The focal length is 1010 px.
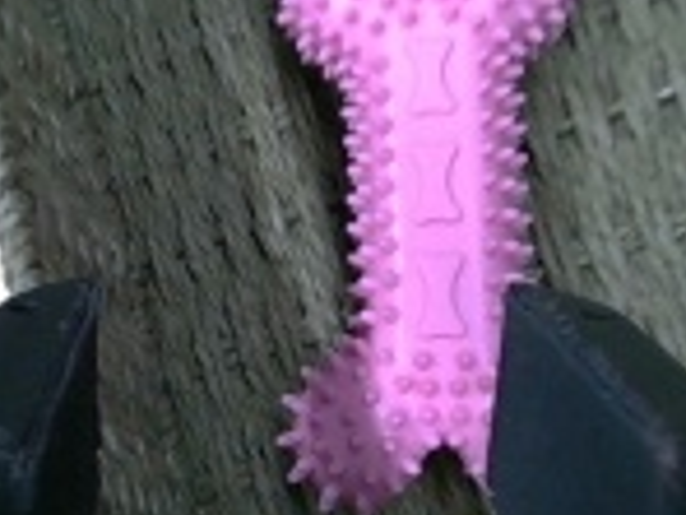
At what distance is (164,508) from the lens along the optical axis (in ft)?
0.622

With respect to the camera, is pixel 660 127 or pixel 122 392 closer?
pixel 122 392

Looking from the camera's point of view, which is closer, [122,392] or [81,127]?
[122,392]

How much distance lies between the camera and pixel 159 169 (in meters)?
0.223

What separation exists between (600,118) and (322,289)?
0.067 m

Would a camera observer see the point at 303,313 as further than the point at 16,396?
Yes

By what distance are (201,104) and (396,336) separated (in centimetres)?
7.6

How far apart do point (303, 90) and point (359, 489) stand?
0.089 meters

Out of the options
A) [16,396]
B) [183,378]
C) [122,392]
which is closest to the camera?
[16,396]

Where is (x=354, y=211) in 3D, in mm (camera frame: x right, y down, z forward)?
(2, -9, 197)

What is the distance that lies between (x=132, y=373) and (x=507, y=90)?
91 millimetres

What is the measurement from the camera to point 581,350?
0.300ft

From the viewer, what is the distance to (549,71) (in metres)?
0.220

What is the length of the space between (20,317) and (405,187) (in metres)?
0.107

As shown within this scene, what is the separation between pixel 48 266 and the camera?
0.155 meters

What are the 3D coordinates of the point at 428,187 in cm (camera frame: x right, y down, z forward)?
(1.5, -1.2, 18.7)

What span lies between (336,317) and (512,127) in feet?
0.172

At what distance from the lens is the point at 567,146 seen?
21.7 cm

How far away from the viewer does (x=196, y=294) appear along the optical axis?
0.216 metres

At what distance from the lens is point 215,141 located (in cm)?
22.3

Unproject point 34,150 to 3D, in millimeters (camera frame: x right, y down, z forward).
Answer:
(-54, -19, 170)

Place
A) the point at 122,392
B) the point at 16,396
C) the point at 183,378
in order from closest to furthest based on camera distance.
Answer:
the point at 16,396 < the point at 122,392 < the point at 183,378

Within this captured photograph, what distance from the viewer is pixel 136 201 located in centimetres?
22.2
